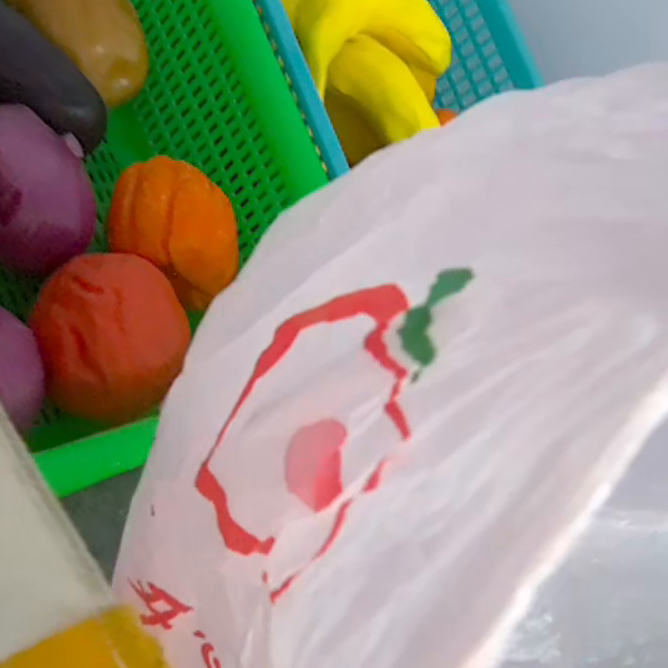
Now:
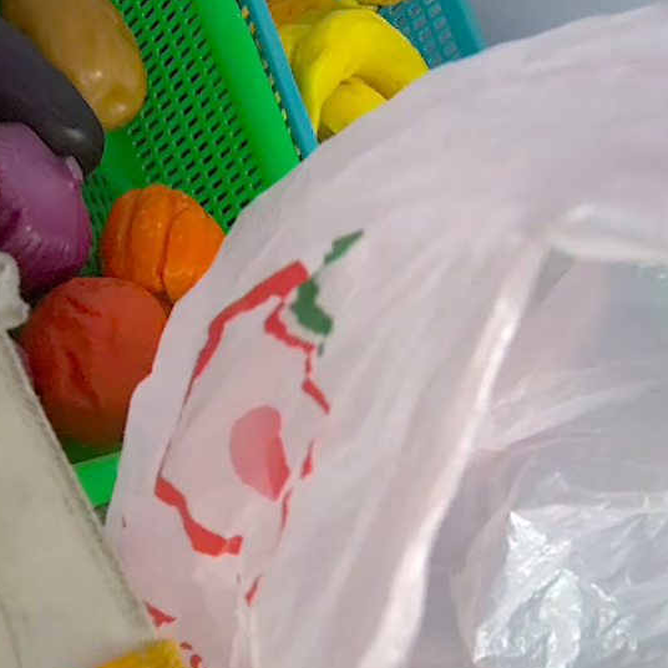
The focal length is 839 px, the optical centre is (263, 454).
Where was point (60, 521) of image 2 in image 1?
[13, 491]
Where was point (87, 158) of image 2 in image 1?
[90, 135]
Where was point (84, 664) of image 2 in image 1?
[47, 632]
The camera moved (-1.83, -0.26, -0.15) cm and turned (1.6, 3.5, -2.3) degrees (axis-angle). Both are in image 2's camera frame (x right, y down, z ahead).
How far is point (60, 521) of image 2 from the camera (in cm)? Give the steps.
Same point in image 1: (13, 491)
Lens distortion: small
Corrected for the turn = (13, 491) rotated by (-1.6, -3.5, 2.3) degrees = (-46, 504)
Parallax in x = -46 − 60 = -106 px
Pixels from centre = -46 − 263 = -309 px
Depth = (focal length × move right − pixels from centre × move ahead) ÷ parallax = (839 × (-1.83) − (-309) × (-0.15)) ÷ (-106) = (-1535.37 − 46.35) ÷ (-106) = -1581.72 ÷ (-106) = 14.9 cm
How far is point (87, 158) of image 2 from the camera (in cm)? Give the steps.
Same point in image 1: (90, 135)
Lens distortion: small, but non-square pixels can throw off triangulation
Depth ≈ 42.5 cm
